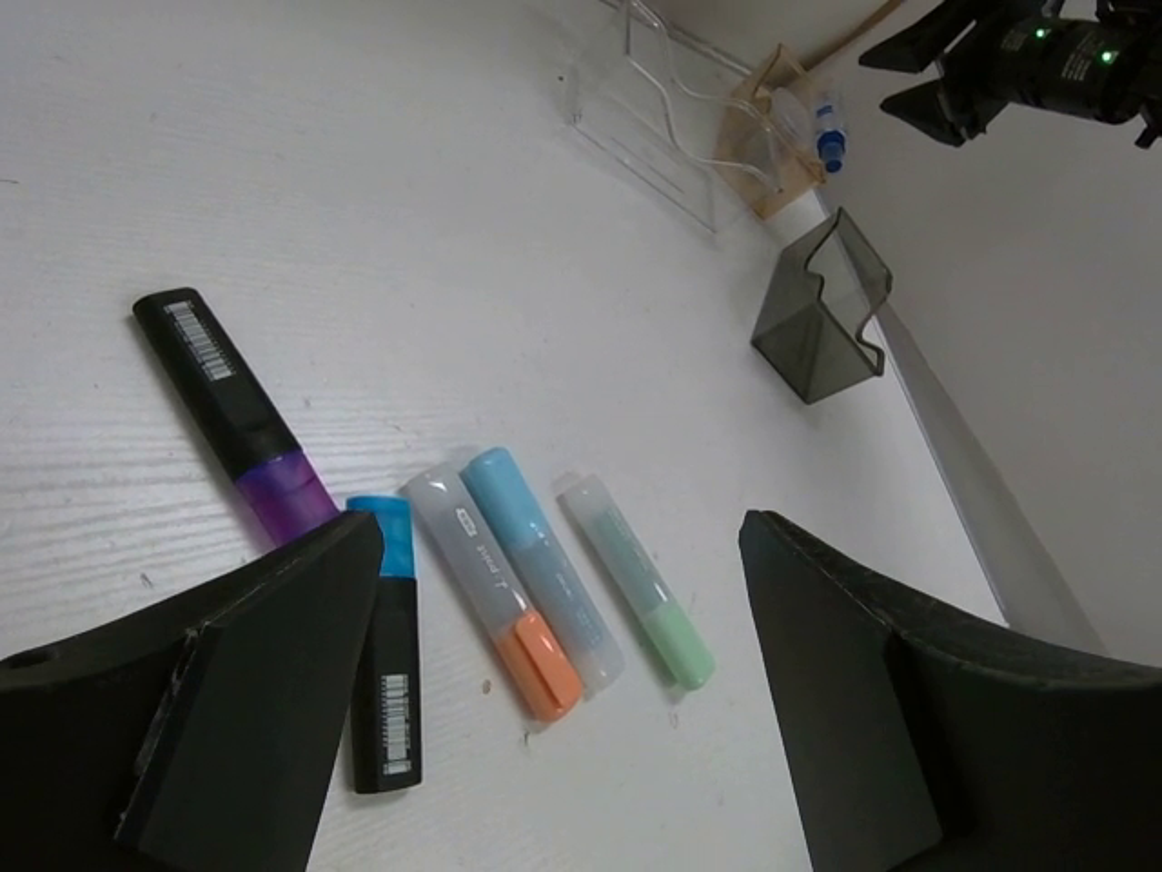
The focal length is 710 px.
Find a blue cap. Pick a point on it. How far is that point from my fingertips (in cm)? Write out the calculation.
Where the fingertips would meet: at (558, 523), depth ≈ 14.9 cm
Blue cap: at (494, 480), depth ≈ 31.2 cm
Ahead = object depth - fingertip depth = 31.2 - 14.9 = 16.3 cm
Right of the fingertips ≈ -3.4 cm
Down from the fingertips ≈ -0.1 cm
Total distance = √(ahead² + right² + down²) = √(16.3² + (-3.4)² + (-0.1)²) = 16.7 cm
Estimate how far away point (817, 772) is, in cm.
10.2
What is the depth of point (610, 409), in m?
0.407
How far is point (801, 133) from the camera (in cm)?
64.0
